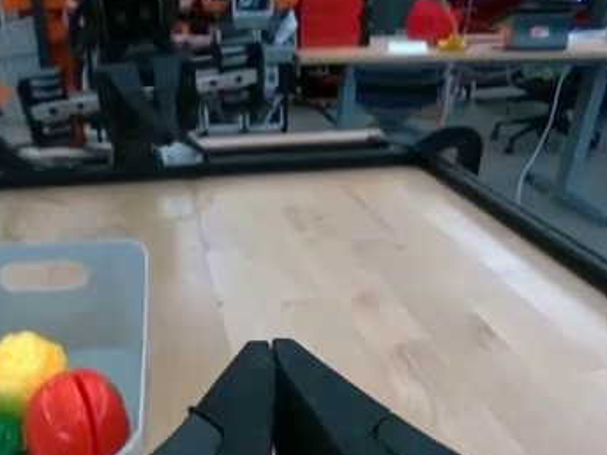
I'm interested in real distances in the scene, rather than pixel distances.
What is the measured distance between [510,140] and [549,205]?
0.896 metres

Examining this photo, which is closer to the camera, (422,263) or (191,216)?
(422,263)

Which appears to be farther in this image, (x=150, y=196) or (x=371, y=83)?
(x=371, y=83)

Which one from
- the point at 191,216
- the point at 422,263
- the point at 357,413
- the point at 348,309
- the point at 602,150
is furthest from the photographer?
the point at 602,150

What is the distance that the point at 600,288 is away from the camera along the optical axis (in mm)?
487

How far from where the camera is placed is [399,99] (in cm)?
311.2

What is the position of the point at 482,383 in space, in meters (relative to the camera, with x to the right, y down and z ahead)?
(0.108, 0.097, 0.366)

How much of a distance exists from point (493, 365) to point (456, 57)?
7.909ft

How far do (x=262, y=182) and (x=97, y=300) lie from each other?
37.7 centimetres

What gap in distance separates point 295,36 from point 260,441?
2.538m

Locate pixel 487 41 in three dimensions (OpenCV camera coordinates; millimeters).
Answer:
(837, -860, 2882)

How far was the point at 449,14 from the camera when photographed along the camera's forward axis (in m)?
2.776

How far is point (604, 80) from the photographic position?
10.113 feet

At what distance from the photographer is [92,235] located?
0.541 m

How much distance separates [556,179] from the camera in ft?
11.056

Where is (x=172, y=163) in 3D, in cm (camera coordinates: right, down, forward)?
(-16.5, -8.0, 70.0)

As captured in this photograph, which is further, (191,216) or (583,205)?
(583,205)

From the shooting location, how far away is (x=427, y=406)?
0.342m

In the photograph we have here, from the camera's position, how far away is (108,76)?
1.249ft

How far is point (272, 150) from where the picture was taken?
0.774m

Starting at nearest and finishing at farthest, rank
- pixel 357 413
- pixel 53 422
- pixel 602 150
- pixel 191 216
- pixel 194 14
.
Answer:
1. pixel 357 413
2. pixel 53 422
3. pixel 191 216
4. pixel 194 14
5. pixel 602 150

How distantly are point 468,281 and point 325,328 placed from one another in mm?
146

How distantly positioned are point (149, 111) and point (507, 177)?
136.39 inches
